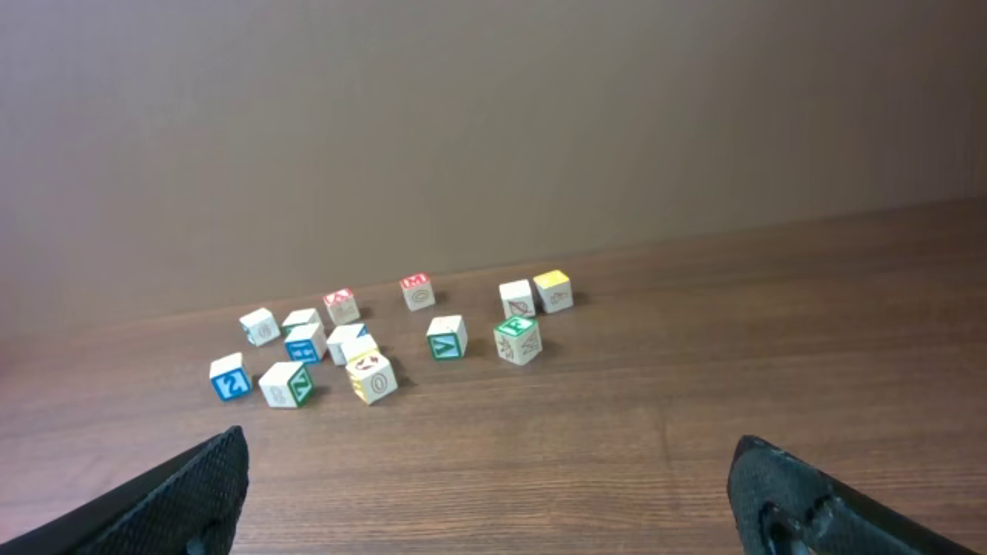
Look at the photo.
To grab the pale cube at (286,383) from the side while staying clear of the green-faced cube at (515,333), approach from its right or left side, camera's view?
left
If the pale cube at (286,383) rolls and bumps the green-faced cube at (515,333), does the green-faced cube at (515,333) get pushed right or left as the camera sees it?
right
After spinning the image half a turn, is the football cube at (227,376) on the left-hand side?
no
